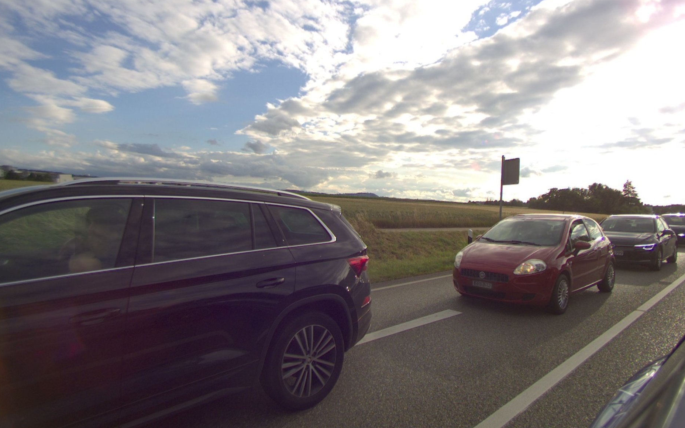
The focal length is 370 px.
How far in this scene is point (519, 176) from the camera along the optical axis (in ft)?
47.7

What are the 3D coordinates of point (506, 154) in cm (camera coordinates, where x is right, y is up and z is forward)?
(667, 233, 1506)

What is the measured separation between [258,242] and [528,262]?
14.2ft

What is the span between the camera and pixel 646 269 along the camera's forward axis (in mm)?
9833

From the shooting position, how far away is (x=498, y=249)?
5872mm

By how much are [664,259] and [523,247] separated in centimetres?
702

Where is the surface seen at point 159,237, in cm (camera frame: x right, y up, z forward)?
(-116, -14, 231)

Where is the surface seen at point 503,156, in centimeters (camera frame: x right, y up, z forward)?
(658, 227, 1508)

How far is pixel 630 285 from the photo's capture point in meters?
7.65

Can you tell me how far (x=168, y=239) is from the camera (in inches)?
86.6

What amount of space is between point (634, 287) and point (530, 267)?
3626 millimetres

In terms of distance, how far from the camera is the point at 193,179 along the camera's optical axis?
2559 mm

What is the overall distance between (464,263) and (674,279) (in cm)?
584

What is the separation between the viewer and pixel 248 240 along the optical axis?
2.66 metres

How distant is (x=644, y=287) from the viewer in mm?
7375

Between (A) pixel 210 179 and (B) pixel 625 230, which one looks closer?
(A) pixel 210 179

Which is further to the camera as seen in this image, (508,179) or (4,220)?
(508,179)

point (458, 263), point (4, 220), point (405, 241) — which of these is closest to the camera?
point (4, 220)

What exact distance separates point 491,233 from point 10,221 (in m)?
6.77

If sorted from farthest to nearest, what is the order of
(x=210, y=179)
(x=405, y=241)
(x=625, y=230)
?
(x=405, y=241) > (x=625, y=230) > (x=210, y=179)

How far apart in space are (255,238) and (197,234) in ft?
1.53

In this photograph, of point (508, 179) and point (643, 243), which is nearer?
point (643, 243)

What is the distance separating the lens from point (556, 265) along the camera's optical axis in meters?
5.40
